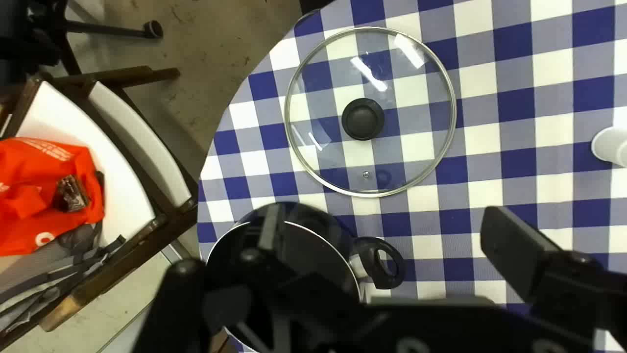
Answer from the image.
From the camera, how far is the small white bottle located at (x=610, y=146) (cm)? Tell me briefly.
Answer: 44.6 cm.
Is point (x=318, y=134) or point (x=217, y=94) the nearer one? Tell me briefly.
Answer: That would be point (x=318, y=134).
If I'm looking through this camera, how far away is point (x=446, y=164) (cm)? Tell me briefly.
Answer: I'd estimate 53.0 cm.
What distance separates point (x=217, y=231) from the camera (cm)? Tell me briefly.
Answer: 67.1 cm.
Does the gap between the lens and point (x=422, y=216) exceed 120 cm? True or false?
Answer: false
